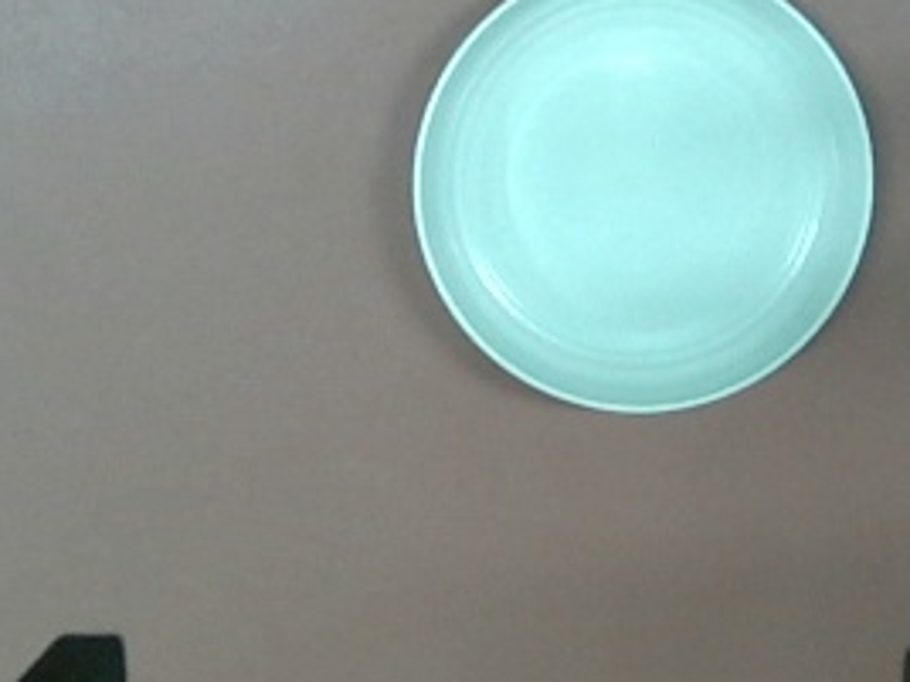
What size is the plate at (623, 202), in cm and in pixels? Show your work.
Real size ≈ 18.5 cm
Edge pixels: (481, 345), (805, 21)
Size in the image = √((805 - 481)² + (345 - 21)²) = 458 px
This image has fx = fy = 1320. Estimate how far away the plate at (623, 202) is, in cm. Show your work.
Distance = focal length × real size / size in the image = 1320 × 18.5 / 458 = 53.3 cm
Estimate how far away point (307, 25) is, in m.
0.54
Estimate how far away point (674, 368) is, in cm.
54.5
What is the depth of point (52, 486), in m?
0.56
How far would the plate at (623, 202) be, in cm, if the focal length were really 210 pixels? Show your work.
Distance = focal length × real size / size in the image = 210 × 18.5 / 458 = 8.5 cm
